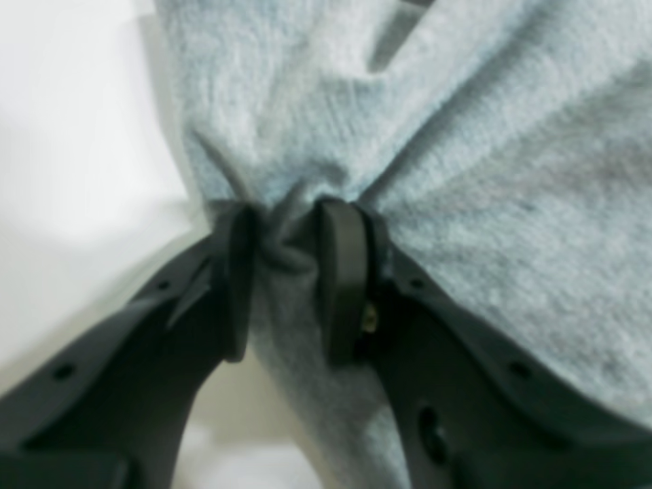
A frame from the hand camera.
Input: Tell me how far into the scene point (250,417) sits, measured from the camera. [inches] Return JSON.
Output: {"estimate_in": 5}
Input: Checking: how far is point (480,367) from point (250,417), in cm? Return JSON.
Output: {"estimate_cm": 8}
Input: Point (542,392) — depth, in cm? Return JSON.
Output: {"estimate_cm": 6}
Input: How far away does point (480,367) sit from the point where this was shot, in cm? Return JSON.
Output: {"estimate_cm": 6}
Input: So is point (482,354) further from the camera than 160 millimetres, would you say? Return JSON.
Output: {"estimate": false}
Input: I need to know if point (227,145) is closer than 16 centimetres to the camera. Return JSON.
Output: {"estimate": true}
